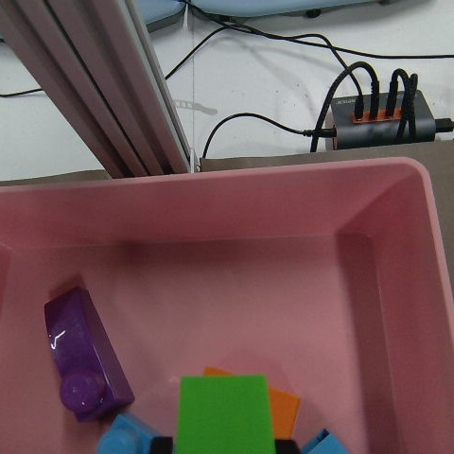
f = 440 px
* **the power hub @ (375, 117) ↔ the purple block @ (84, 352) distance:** 35.8cm.
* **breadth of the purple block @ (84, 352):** 4.2cm.
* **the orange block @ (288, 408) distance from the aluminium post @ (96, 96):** 22.0cm.
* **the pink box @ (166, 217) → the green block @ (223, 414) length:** 18.2cm.
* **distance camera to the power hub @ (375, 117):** 44.5cm.
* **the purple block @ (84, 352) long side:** 9.6cm.
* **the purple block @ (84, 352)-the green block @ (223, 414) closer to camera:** The green block.
